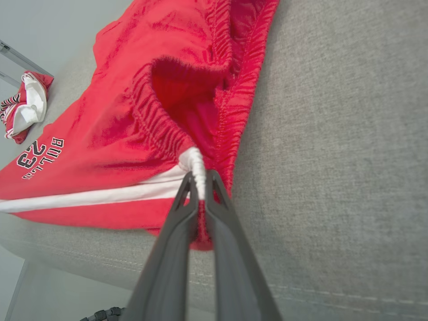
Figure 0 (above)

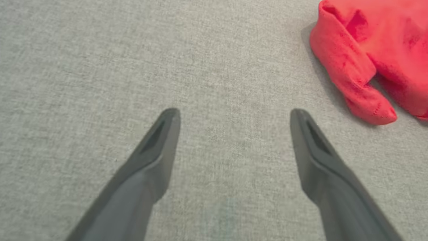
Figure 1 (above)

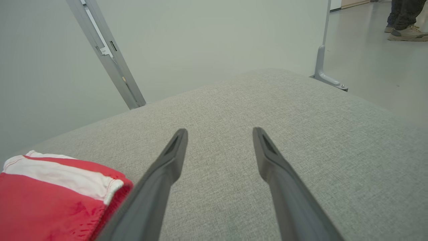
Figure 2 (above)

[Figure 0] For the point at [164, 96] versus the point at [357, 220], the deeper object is the point at [164, 96].
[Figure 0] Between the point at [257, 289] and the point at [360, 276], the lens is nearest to the point at [257, 289].
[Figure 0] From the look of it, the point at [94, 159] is 16.6 cm from the camera.
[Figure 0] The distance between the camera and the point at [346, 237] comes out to 10.3 cm.
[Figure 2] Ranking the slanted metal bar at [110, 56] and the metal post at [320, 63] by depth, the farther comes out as the metal post.
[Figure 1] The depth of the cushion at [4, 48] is 15.1 cm.
